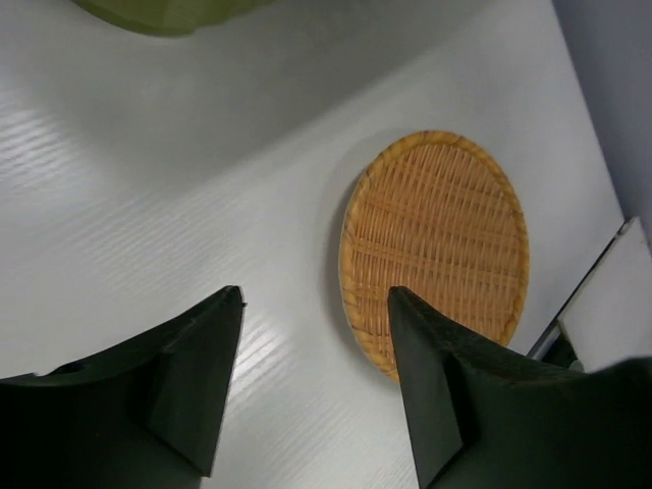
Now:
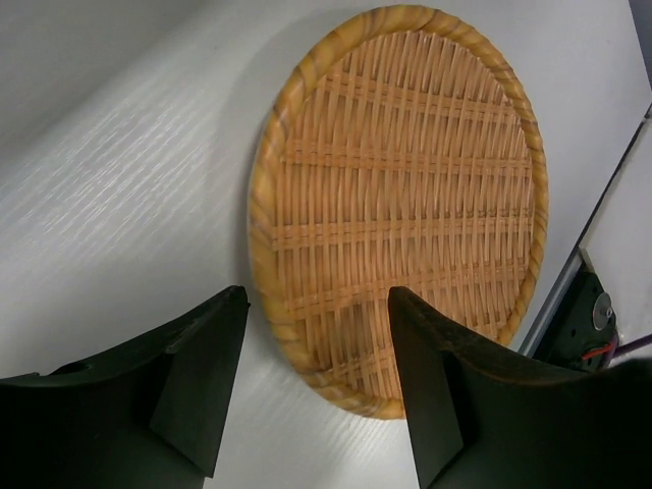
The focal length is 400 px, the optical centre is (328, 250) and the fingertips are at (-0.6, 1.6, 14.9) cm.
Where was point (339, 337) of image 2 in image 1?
[379, 318]
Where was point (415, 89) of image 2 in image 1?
[444, 178]
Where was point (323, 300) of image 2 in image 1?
[372, 290]
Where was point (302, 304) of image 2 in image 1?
[361, 287]
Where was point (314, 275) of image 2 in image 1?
[370, 273]
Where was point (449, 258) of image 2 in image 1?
[455, 292]
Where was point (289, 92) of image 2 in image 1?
[376, 164]
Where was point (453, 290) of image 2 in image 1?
[456, 316]
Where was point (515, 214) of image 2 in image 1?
[505, 273]
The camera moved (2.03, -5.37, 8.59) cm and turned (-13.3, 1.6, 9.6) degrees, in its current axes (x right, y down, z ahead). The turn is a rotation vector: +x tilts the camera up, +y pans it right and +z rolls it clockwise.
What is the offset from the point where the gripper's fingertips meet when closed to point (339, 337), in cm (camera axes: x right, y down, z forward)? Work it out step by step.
Same point in image 1: (379, 318)
Lens distortion: small
With the camera's turn undone = (379, 318) rotated by (13.3, -1.6, -9.6) degrees = (370, 216)
Shift in y = 216 - 337 = -121 px
Pixels from centre = 216 - 250 = -34 px
Depth = (focal length * move down - pixels from centre * move ahead) / shift = (400 * (-5.37) - (-34) * 8.59) / (-121) = (-2148 - (-292.06)) / (-121) = -1855.94 / (-121) = 15.3 cm
Right of the camera = (x - centre x) * depth / focal length = (339 - 328) * 15.3 / 400 = 0.4 cm
Down from the camera = (y - centre y) * depth / focal length = (337 - 250) * 15.3 / 400 = 3.3 cm
Offset = (right, down, depth) - fingertips = (0.4, 3.3, 15.3) - (-0.6, 1.6, 14.9) = (1.0, 1.7, 0.4) cm
Would closing now pinch that exact spot? maybe
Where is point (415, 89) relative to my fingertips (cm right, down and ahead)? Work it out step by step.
Same point in image 1: (444, 178)
Lens distortion: small
With the camera's turn undone = (444, 178) rotated by (13.3, -1.6, -9.6) degrees = (418, 58)
Shift in y = 58 - 89 = -31 px
Pixels from centre = 58 - 250 = -192 px
Depth = (focal length * move down - pixels from centre * move ahead) / shift = (400 * (-5.37) - (-192) * 8.59) / (-31) = (-2148 - (-1649.28)) / (-31) = -498.72 / (-31) = 16.1 cm
Right of the camera = (x - centre x) * depth / focal length = (415 - 328) * 16.1 / 400 = 3.5 cm
Down from the camera = (y - centre y) * depth / focal length = (89 - 250) * 16.1 / 400 = -6.5 cm
Offset = (right, down, depth) - fingertips = (3.5, -6.5, 16.1) - (-0.6, 1.6, 14.9) = (4.1, -8.1, 1.2) cm
Would closing now pinch that exact spot? no
